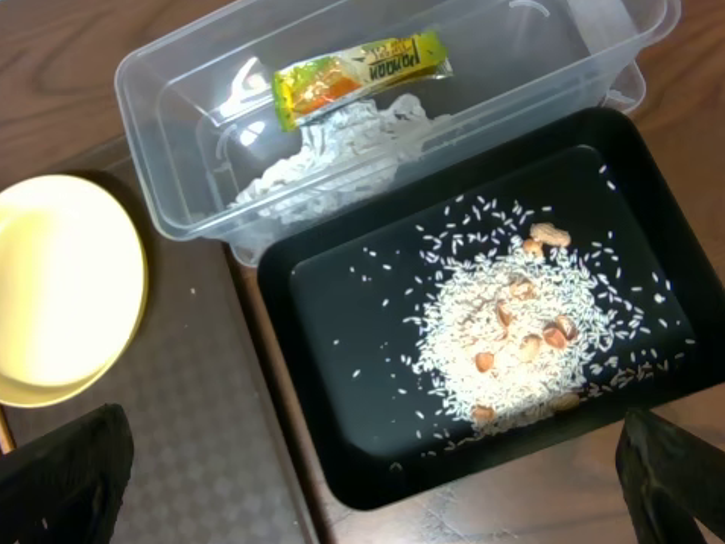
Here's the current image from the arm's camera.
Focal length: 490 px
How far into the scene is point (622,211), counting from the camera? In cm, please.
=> I'd estimate 34 centimetres.
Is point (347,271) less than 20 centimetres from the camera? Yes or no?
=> no
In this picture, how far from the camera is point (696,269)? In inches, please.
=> Depth: 12 inches.
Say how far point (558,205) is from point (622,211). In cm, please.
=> ~4 centimetres
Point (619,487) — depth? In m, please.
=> I'd say 0.32 metres.
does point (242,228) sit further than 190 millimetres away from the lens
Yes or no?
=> yes
